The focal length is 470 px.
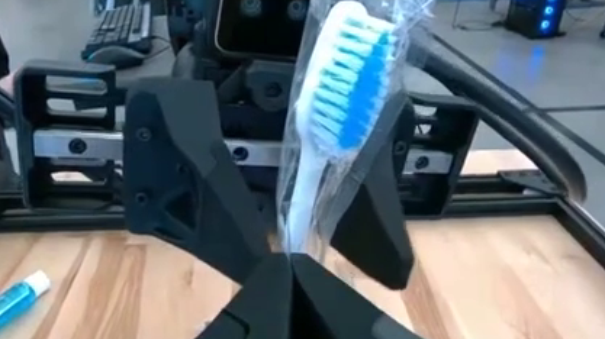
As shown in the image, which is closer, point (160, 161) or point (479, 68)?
point (160, 161)

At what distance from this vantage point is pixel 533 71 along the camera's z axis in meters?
3.682

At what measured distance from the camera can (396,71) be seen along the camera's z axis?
11.2 cm

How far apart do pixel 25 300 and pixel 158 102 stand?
1.326 ft

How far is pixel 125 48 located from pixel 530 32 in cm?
434.8

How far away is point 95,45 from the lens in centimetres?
97.6

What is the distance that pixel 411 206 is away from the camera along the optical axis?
0.235 m

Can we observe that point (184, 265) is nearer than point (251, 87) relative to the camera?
No

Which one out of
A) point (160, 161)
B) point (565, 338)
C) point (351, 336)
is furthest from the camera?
point (565, 338)

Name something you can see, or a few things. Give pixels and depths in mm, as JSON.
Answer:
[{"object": "wrapped toothbrush", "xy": [338, 89], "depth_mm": 111}]

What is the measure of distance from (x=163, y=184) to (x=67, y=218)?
47.4 cm

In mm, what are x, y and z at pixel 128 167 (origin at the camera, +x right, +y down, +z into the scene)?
(-62, -1, 160)

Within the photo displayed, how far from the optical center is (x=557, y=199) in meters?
0.623

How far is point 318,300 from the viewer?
0.261 feet

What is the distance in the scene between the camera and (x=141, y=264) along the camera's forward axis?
517mm

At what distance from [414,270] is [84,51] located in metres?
0.797

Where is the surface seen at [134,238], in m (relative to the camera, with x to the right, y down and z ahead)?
(-0.209, 0.085, 0.559)

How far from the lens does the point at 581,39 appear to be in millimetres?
4413
